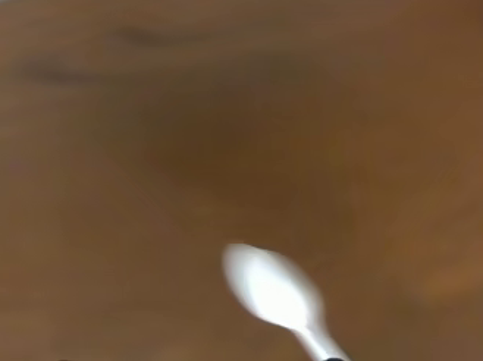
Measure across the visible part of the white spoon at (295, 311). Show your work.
Real size ≈ 10.6 cm
Opposite edges: (229, 245), (344, 360)
Size in pixels = √((344 − 229)² + (360 − 245)²) = 163 px
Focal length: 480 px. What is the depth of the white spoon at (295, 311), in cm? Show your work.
Distance from the camera = focal length × real size / size in pixels = 480 × 10.6 / 163 = 31.2 cm
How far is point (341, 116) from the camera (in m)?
0.355
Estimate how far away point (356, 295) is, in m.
0.321
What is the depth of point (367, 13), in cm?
38.0
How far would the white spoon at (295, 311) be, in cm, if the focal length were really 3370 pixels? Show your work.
Distance from the camera = focal length × real size / size in pixels = 3370 × 10.6 / 163 = 219.2 cm
